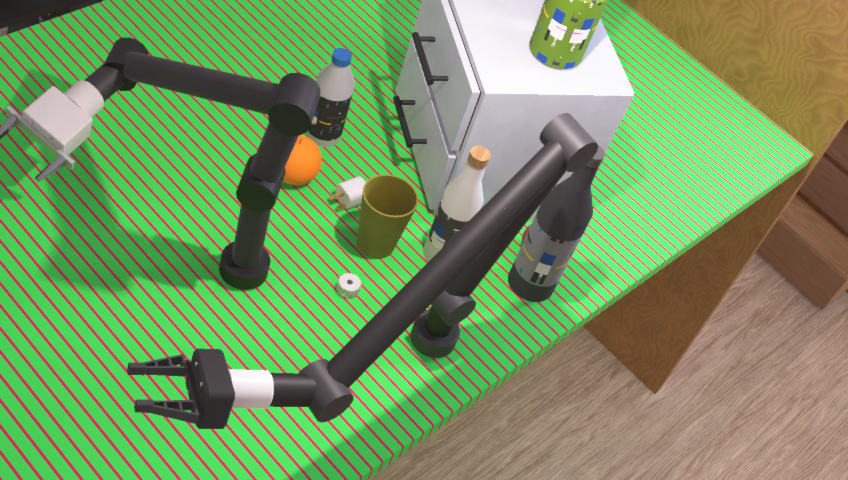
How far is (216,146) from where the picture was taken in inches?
76.35

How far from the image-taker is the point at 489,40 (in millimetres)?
1812

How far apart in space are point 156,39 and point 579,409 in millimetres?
1328

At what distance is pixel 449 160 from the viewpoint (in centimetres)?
185.7

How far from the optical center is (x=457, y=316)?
1.71m

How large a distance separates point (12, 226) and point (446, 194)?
0.63 metres

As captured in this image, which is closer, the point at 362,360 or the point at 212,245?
the point at 362,360

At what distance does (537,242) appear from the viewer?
5.902ft

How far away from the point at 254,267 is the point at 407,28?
2.244 ft

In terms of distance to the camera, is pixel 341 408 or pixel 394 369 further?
pixel 394 369

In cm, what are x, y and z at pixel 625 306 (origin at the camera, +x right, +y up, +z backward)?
(47.2, -15.6, -283.6)

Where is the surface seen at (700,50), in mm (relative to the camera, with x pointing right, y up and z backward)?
(542, 371, -2373)

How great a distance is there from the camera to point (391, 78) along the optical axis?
2142mm

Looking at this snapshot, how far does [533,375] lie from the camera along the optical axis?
2.84 metres

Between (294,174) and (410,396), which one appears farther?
(294,174)

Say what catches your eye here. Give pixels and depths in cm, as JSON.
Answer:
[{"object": "cup", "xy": [379, 226], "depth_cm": 179.7}, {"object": "charger", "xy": [349, 193], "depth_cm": 189.6}]

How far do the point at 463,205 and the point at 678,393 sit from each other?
132.8 cm

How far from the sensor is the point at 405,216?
5.854ft
